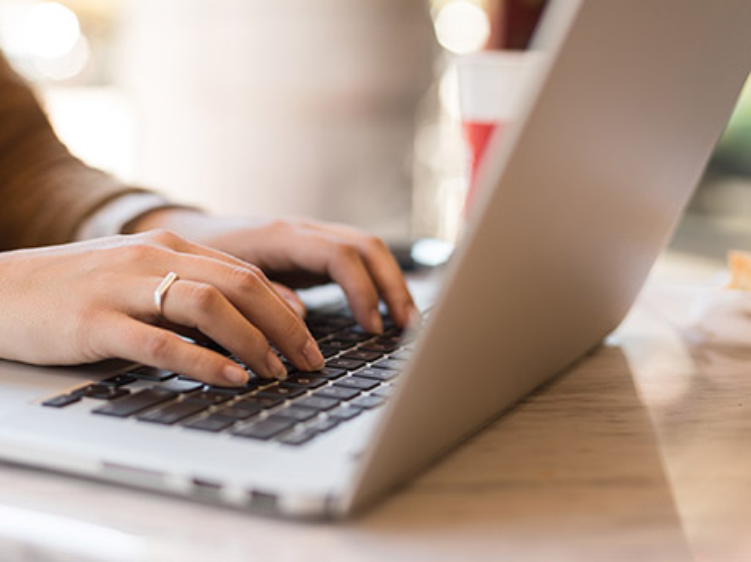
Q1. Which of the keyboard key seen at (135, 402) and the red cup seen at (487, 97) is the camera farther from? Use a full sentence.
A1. Between the keyboard key seen at (135, 402) and the red cup seen at (487, 97), the more distant from the lens is the red cup.

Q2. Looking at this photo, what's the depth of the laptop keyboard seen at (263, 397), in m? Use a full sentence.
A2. In this image, the depth of the laptop keyboard seen at (263, 397) is roughly 0.791 meters.

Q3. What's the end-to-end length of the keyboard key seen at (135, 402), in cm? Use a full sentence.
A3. The maximum extent of the keyboard key seen at (135, 402) is roughly 3.9 centimeters.

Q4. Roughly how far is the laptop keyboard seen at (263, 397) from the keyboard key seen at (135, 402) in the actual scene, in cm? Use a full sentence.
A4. The vector from the laptop keyboard seen at (263, 397) to the keyboard key seen at (135, 402) has a length of 6.1 centimeters.

